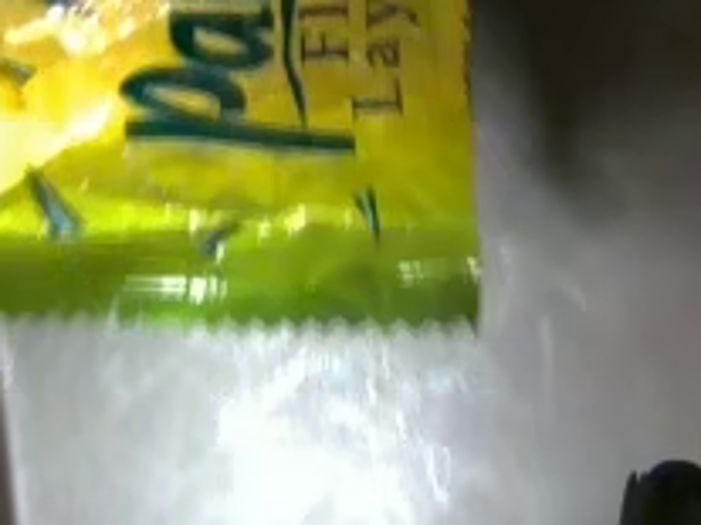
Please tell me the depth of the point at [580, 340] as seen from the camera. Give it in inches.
5.3

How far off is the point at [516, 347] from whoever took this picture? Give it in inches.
5.3

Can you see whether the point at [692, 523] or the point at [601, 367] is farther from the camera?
point at [601, 367]

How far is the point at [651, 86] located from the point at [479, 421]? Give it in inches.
1.8

